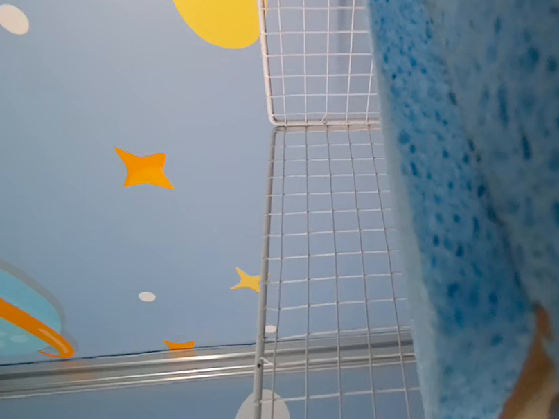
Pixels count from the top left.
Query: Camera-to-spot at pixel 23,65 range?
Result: ~39.6 cm
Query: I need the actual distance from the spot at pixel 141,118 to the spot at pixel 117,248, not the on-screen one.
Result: ~17.4 cm
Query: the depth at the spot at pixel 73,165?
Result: ~46.7 cm
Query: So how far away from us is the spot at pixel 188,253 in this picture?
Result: ~55.7 cm
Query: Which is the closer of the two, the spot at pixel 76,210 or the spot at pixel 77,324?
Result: The spot at pixel 76,210
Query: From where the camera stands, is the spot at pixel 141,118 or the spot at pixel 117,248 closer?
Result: The spot at pixel 141,118
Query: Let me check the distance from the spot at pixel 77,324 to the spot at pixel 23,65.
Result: ~35.4 cm
